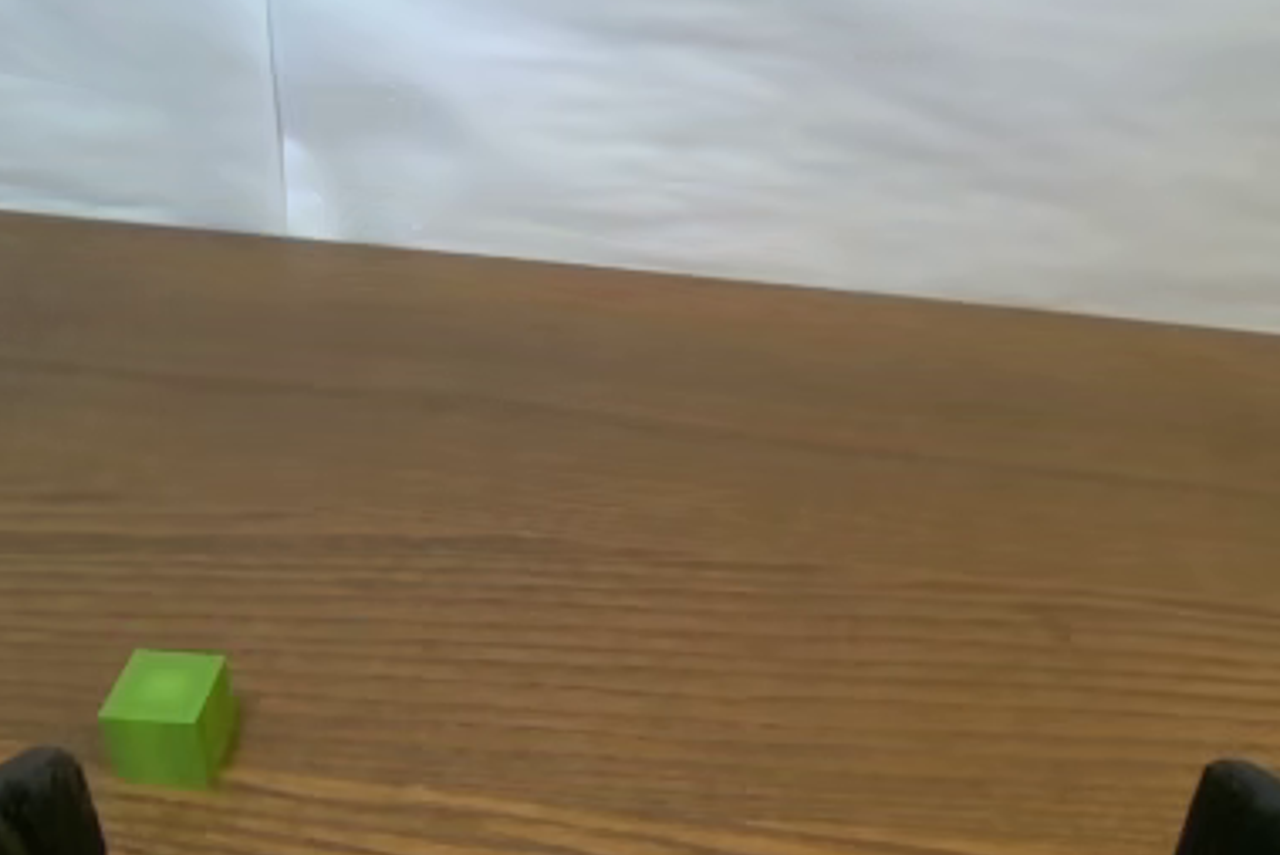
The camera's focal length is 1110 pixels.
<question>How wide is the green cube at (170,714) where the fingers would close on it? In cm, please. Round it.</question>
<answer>3 centimeters</answer>
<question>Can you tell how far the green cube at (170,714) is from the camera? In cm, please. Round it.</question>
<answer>30 centimeters</answer>
